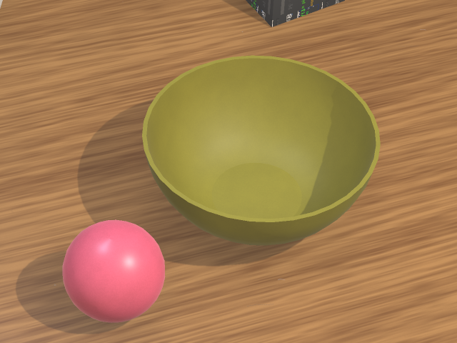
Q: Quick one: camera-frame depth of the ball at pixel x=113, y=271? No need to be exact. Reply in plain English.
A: I'd estimate 73 cm.
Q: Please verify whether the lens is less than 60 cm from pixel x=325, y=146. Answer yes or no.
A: No.
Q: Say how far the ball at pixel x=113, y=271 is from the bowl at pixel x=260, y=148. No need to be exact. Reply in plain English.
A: I'd say 20 cm.
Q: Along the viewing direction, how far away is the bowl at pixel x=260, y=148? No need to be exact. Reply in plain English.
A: The depth is 88 cm.
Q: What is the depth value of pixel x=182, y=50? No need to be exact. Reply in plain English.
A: Roughly 97 cm.
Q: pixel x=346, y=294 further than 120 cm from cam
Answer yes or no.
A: No.
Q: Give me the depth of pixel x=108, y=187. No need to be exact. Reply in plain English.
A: About 86 cm.
